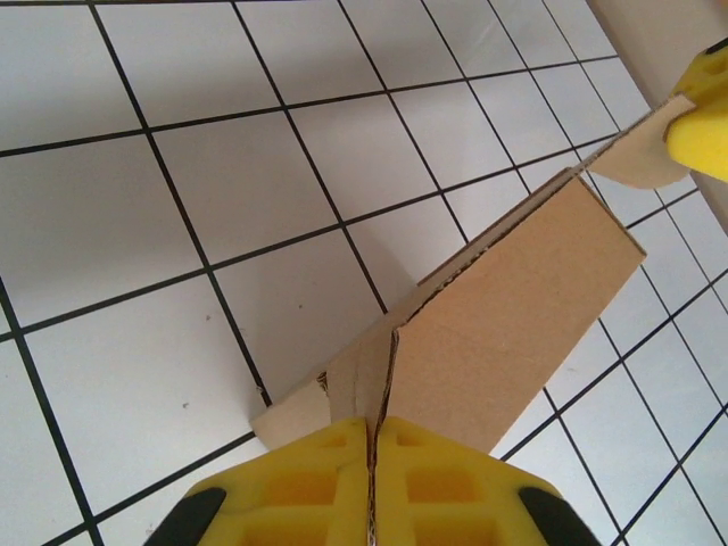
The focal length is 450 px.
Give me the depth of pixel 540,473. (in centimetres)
32.7
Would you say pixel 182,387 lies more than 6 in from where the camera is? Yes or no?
Yes.
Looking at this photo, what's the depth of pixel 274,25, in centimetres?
35.8
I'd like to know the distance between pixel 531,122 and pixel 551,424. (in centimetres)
29.6
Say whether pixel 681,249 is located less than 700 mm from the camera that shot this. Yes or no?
Yes.
